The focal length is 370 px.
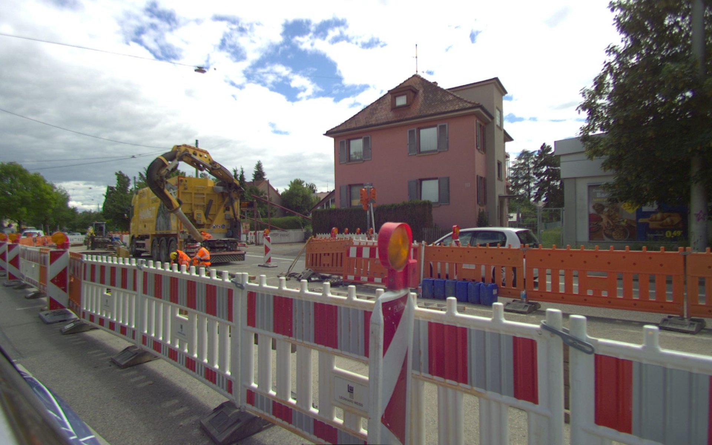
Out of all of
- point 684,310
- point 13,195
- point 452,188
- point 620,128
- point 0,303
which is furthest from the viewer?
point 13,195

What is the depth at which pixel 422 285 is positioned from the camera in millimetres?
7983

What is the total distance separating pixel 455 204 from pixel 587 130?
7888 mm

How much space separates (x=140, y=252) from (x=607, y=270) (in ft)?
68.2

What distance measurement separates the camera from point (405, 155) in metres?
21.6

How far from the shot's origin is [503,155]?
2345 cm

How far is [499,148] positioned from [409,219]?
8720 millimetres

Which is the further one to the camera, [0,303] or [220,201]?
[220,201]

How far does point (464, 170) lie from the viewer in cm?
1974

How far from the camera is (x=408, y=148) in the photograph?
21351 mm

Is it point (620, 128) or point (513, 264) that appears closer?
point (513, 264)

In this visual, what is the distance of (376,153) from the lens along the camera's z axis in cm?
2253

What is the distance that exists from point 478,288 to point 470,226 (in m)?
13.1

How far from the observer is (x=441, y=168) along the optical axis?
67.0ft

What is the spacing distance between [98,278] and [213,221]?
1146 cm

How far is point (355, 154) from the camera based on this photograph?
23872 millimetres

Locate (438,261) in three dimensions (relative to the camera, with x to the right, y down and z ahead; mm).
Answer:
(1876, 833, 7891)

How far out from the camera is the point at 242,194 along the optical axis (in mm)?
16104

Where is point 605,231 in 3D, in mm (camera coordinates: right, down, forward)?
(11124, 422, 16113)

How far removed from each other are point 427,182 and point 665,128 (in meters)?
11.4

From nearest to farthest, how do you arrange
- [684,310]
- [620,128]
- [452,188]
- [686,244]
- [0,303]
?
[684,310] → [0,303] → [620,128] → [686,244] → [452,188]

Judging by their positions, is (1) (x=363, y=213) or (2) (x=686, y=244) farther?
(1) (x=363, y=213)

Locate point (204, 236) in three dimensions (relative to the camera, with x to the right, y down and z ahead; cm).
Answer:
(-612, 60, 1556)
